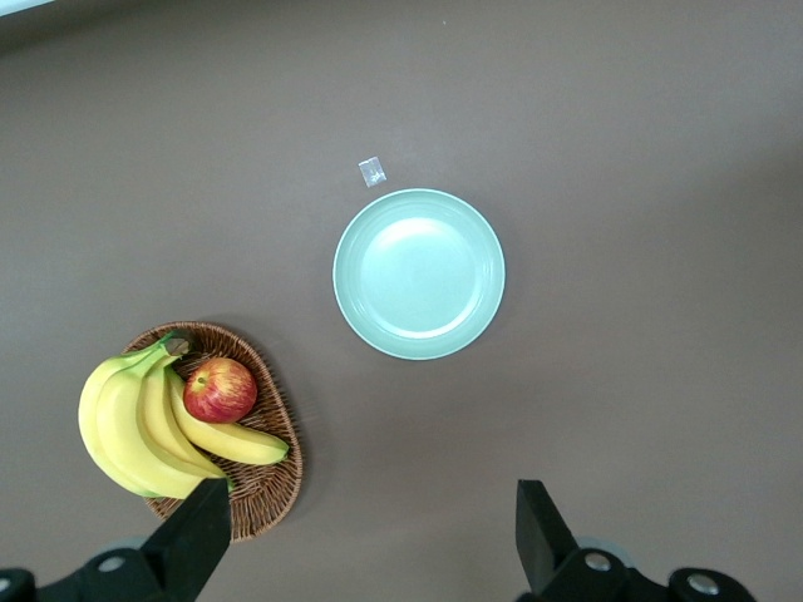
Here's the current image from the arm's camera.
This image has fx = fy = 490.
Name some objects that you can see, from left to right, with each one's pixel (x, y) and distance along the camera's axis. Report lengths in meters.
1. yellow banana: [89, 395]; 0.498 m
2. yellow banana: [124, 437]; 0.494 m
3. yellow banana: [161, 423]; 0.528 m
4. red apple: [221, 390]; 0.530 m
5. yellow banana: [240, 443]; 0.560 m
6. brown wicker basket: [260, 497]; 0.602 m
7. clear plastic piece: [372, 169]; 0.572 m
8. turquoise plate: [418, 274]; 0.581 m

